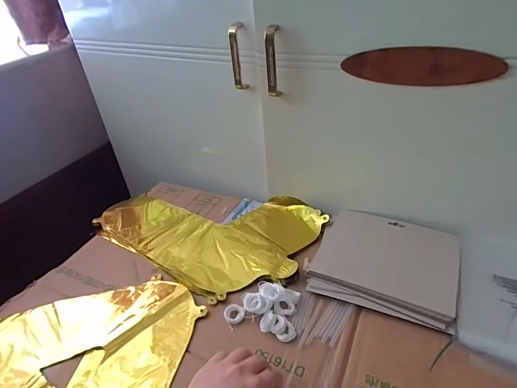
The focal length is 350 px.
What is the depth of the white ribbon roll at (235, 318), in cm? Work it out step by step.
Opposite edges: (226, 322), (243, 307)
Real span ≈ 3.0 cm
Apparent span = √((243 - 226)² + (322 - 307)²) = 23 px
Distance from the camera = focal length × real span / apparent span = 350 × 3.0 / 23 = 45.7 cm
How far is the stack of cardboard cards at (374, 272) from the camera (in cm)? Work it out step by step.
Opposite edges: (309, 264), (457, 308)
Real span ≈ 23.4 cm
Apparent span = √((457 - 309)² + (308 - 264)²) = 154 px
Distance from the camera = focal length × real span / apparent span = 350 × 23.4 / 154 = 53.2 cm
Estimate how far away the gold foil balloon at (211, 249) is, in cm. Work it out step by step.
Opposite edges: (92, 220), (326, 223)
Real span ≈ 42.9 cm
Apparent span = √((326 - 92)² + (223 - 220)²) = 234 px
Distance from the camera = focal length × real span / apparent span = 350 × 42.9 / 234 = 64.2 cm
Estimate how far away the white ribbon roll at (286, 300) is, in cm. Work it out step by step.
Opposite edges: (290, 289), (281, 314)
Real span ≈ 3.8 cm
Apparent span = √((290 - 281)² + (314 - 289)²) = 27 px
Distance from the camera = focal length × real span / apparent span = 350 × 3.8 / 27 = 49.3 cm
